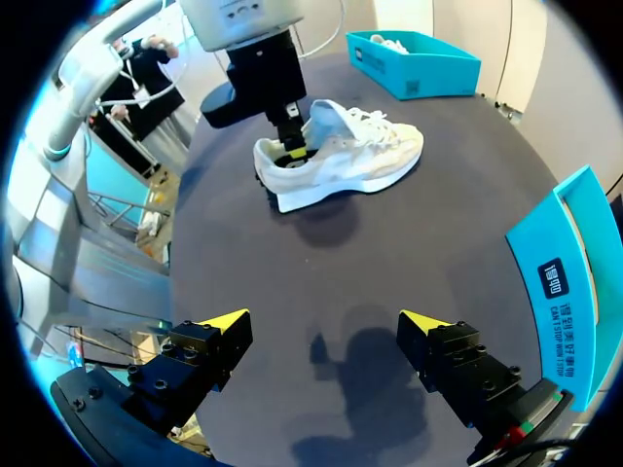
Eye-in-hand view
The surface at (288, 356): less than 4.7 inches from camera? (Y/N)
N

farther from camera: the surface at (474, 310) or the surface at (261, 188)?
Out of the surface at (474, 310) and the surface at (261, 188), the one further from the camera is the surface at (261, 188).

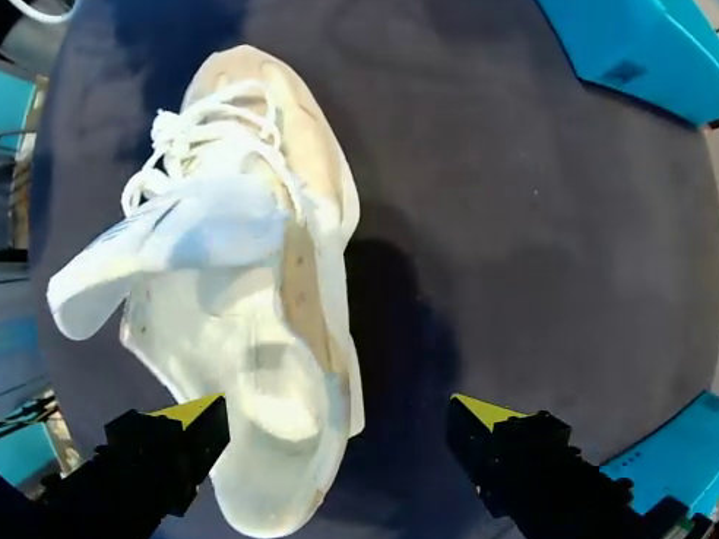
The surface at (387, 158): less than 10 inches from camera? (Y/N)
Y

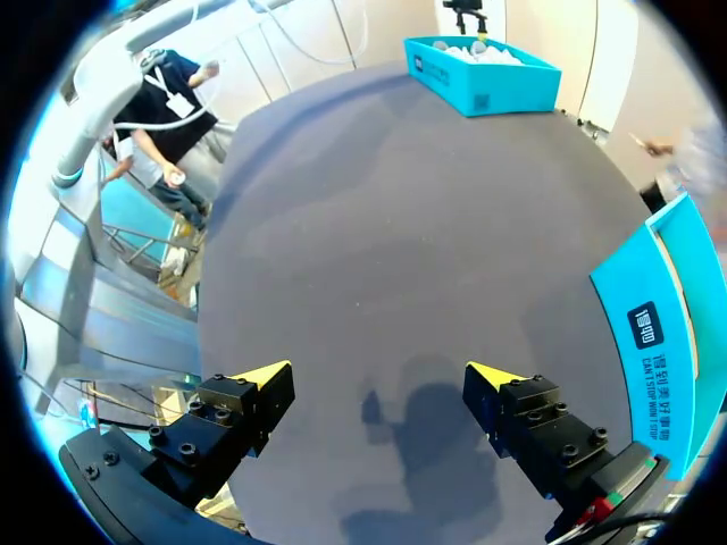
The surface at (559, 148): less than 6.4 inches from camera? (Y/N)
N

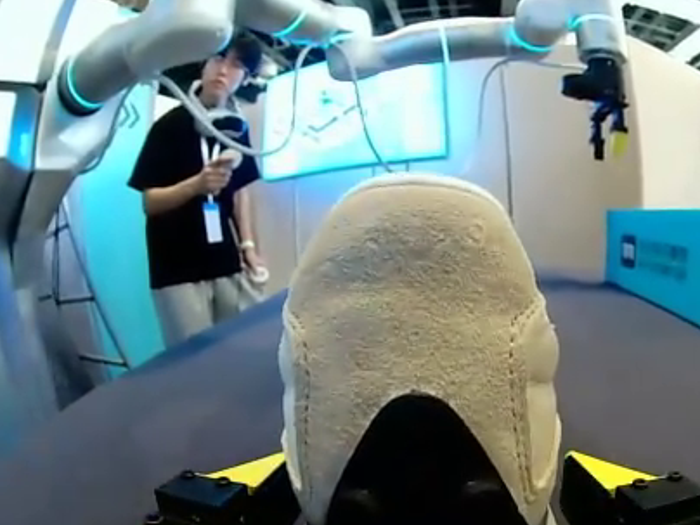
The shoe at pixel (420, 349): less than 2 inches from camera? (Y/N)
N

